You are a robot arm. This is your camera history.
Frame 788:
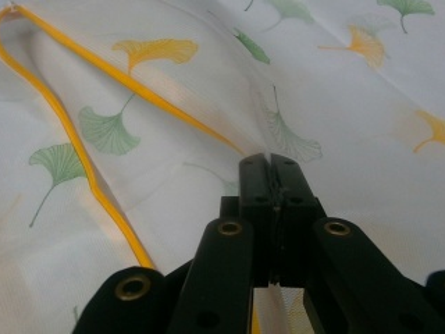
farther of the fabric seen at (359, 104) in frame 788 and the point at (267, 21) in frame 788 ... the point at (267, 21) in frame 788
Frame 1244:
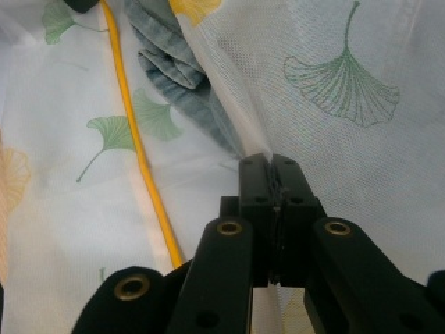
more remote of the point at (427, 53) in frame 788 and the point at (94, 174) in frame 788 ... the point at (427, 53) in frame 788
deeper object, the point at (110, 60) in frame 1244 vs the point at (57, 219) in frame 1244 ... the point at (110, 60) in frame 1244
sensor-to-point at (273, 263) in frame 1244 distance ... 0.08 m
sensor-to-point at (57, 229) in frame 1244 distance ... 0.20 m
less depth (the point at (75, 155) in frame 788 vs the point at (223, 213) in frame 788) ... the point at (223, 213) in frame 788
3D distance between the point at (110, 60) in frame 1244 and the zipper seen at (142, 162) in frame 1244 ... 0.11 m
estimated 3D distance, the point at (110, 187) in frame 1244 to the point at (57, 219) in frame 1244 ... 0.04 m
